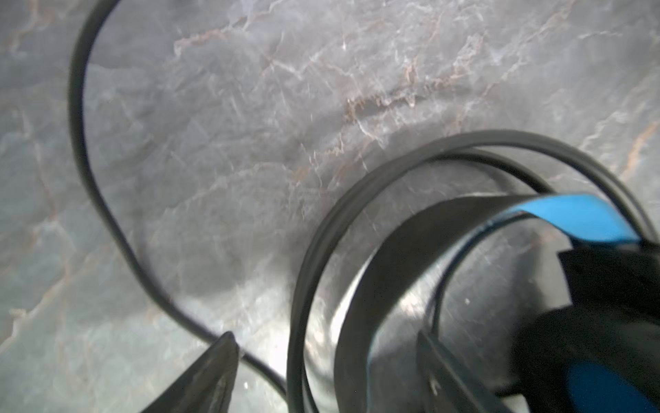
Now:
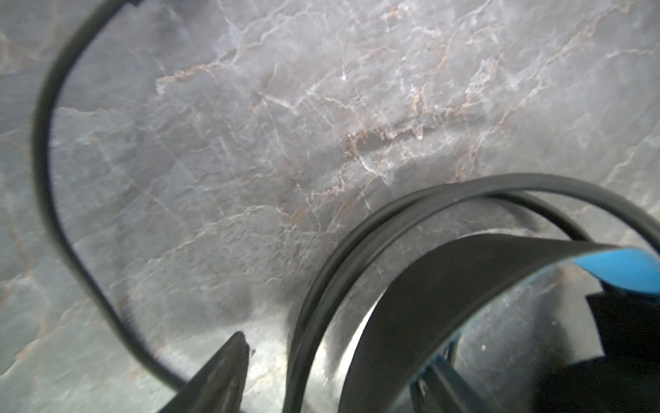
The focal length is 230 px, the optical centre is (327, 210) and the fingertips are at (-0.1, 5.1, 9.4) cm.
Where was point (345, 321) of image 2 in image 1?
[344, 272]
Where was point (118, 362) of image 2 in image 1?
[137, 304]
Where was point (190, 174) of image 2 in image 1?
[204, 131]
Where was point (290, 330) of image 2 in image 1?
[294, 280]
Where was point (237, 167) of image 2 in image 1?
[247, 126]
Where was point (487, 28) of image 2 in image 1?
[473, 6]
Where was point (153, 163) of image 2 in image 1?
[170, 119]
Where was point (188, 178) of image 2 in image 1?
[202, 135]
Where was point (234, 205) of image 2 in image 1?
[244, 162]
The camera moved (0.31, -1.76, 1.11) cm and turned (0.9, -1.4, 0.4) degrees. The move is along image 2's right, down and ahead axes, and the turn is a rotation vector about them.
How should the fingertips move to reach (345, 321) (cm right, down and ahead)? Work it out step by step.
Match in image 1: (344, 272)
Lens distortion: small
Corrected for the turn = (344, 272) rotated by (-0.9, 1.4, -0.4) degrees = (350, 276)
Shift in y = 276 − 321 = -45 px
Pixels from centre = 276 − 210 = 66 px
Depth = (focal length × move down − pixels from centre × move ahead) / shift = (230 × (-1.76) − 66 × 1.11) / (-45) = (-404.8 − 73.26) / (-45) = -478.06 / (-45) = 10.6 cm
Right of the camera ≈ 0.8 cm
Down from the camera ≈ 4.8 cm
From the fingertips = (right, down, depth) − fingertips = (0.8, 4.8, 10.6) − (-0.1, 5.1, 9.4) = (0.9, -0.3, 1.2) cm
Is that point where the fingertips would close? maybe
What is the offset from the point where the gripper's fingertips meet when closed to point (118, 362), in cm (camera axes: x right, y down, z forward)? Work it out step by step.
Match in image 1: (137, 304)
Lens distortion: small
Corrected for the turn = (137, 304) rotated by (-0.9, 1.4, -0.4) degrees = (146, 308)
Shift in y = 308 − 362 = -54 px
Pixels from centre = 308 − 210 = 98 px
Depth = (focal length × move down − pixels from centre × move ahead) / shift = (230 × (-1.76) − 98 × 1.11) / (-54) = (-404.8 − 108.78) / (-54) = -513.58 / (-54) = 9.5 cm
Right of the camera ≈ -8.7 cm
Down from the camera ≈ 5.9 cm
From the fingertips = (right, down, depth) − fingertips = (-8.7, 5.9, 9.5) − (-0.1, 5.1, 9.4) = (-8.6, 0.8, 0.1) cm
Is that point where the fingertips would close? no
